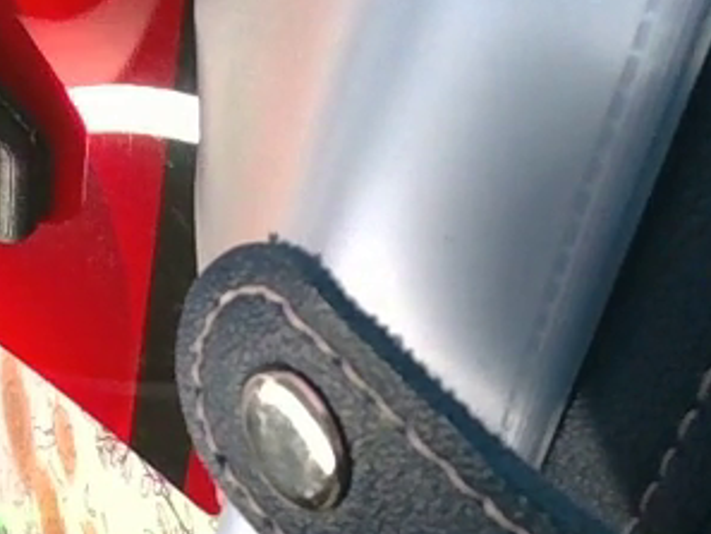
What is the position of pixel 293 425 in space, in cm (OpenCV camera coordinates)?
(-0.4, 1.0, 6.4)

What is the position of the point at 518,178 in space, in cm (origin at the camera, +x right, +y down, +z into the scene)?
(1.0, -0.5, 6.8)

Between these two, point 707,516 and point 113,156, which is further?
point 113,156

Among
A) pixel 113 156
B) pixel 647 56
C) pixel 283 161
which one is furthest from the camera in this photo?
pixel 113 156

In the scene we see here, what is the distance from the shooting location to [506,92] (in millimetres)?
68

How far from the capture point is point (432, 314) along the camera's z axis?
76 mm

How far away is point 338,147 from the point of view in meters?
0.08

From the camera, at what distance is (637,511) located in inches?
2.54

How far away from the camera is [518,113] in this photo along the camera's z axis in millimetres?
68

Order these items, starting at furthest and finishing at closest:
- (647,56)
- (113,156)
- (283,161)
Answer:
1. (113,156)
2. (283,161)
3. (647,56)

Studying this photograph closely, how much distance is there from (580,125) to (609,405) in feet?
0.06

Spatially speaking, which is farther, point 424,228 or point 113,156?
point 113,156

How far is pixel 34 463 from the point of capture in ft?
0.87

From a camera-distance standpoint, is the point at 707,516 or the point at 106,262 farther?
the point at 106,262

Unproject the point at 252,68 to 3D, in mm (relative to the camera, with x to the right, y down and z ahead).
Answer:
(-10, -18, 96)

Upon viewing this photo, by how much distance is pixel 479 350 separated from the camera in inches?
2.85

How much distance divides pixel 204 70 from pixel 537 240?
4.9 centimetres

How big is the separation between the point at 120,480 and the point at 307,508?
0.447ft

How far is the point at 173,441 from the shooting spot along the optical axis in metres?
0.13

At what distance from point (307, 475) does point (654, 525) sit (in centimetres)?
2.1

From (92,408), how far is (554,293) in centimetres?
8.8

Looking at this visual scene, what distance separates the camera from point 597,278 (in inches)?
2.57
